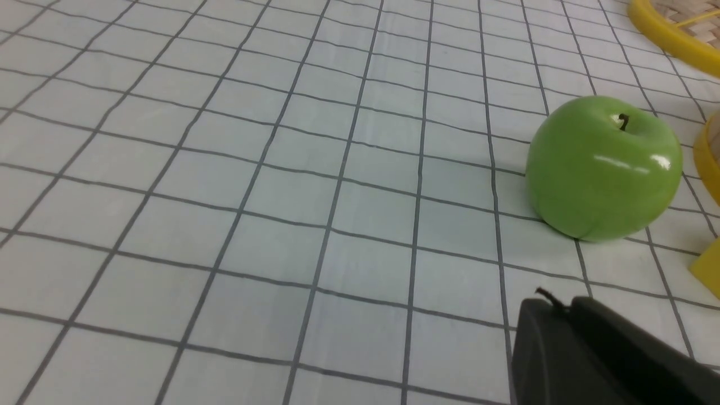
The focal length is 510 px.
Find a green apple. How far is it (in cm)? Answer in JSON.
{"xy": [603, 170], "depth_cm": 25.9}
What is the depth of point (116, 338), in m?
0.21
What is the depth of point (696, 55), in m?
0.49
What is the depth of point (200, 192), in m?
0.27
